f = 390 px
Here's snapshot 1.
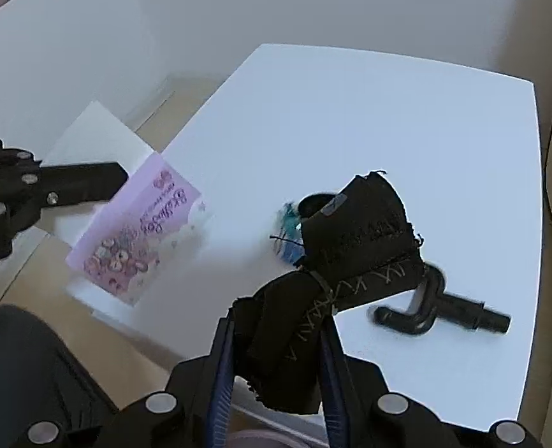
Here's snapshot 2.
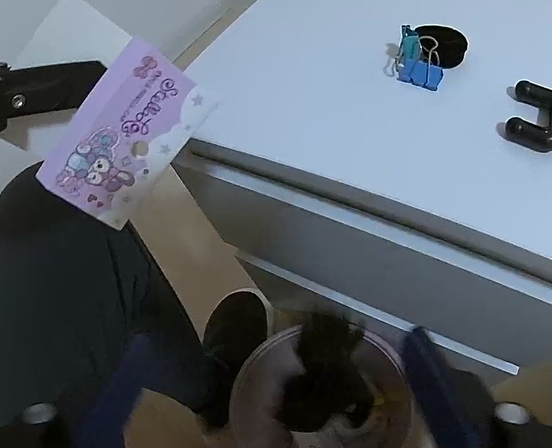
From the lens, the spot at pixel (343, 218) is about 247 mm away.
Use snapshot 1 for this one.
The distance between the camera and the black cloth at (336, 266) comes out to 116 mm.
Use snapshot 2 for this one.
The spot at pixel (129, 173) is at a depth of 137 mm.
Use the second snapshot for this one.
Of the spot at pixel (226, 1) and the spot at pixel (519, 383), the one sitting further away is the spot at pixel (226, 1).
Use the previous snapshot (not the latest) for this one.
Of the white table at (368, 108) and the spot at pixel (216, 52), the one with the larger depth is the spot at pixel (216, 52).
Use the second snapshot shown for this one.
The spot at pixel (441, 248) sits 220 mm from the camera.
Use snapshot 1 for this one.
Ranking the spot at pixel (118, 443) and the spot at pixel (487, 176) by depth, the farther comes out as the spot at pixel (487, 176).
